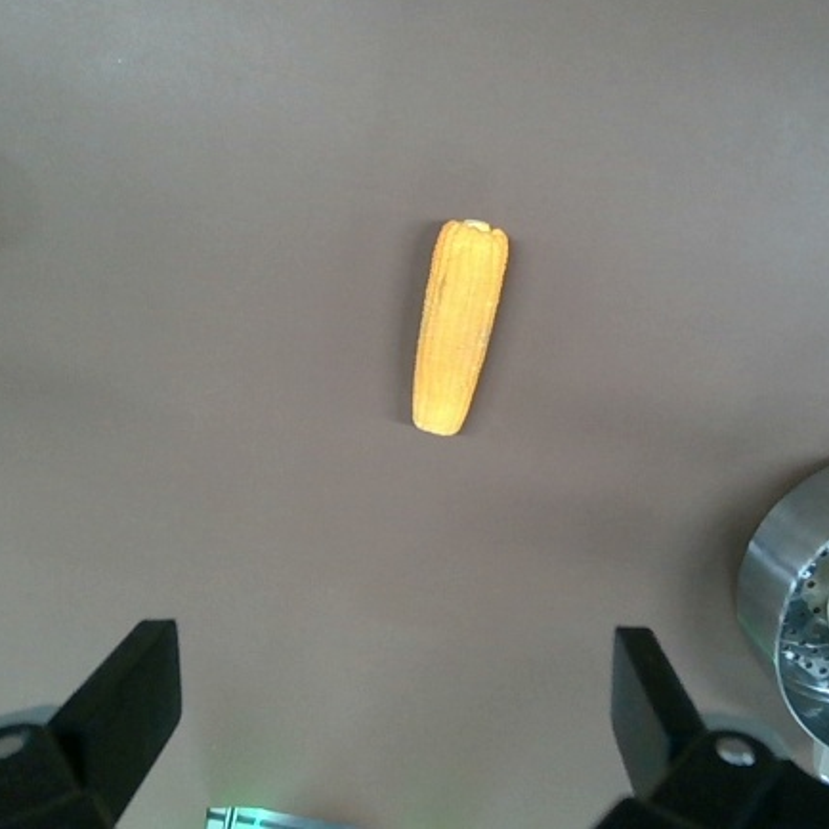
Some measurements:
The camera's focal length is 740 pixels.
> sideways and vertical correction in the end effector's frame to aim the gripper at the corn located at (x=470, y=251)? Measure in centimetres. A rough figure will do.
3 centimetres to the right, 10 centimetres up
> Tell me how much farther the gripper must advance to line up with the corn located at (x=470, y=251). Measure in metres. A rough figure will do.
About 0.35 metres
